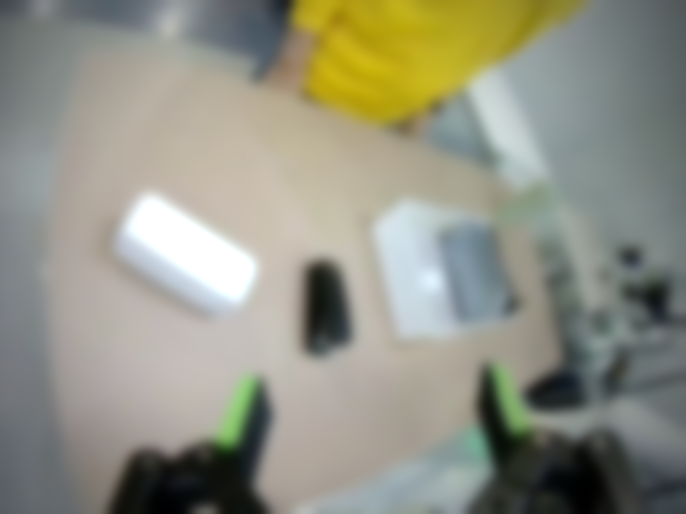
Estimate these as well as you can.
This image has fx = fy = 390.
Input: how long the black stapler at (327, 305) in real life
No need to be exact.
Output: 12cm
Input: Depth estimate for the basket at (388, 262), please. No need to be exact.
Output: 60cm
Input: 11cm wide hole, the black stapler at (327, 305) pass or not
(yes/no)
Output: Yes
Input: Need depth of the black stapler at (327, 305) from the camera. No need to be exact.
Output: 47cm
